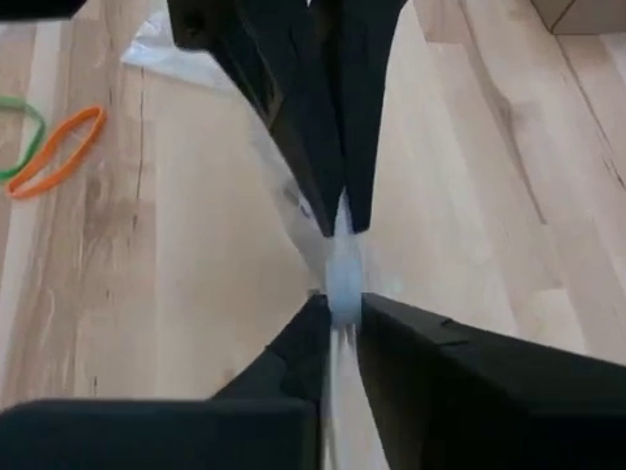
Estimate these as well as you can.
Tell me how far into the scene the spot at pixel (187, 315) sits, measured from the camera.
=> approximately 24.7 centimeters
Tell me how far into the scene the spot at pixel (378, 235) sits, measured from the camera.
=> approximately 28.5 centimeters
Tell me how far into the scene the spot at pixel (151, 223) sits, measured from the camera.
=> approximately 26.6 centimeters
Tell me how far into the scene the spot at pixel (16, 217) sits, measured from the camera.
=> approximately 25.4 centimeters
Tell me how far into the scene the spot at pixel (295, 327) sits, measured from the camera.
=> approximately 8.5 centimeters
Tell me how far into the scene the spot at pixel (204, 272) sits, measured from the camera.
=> approximately 25.8 centimeters
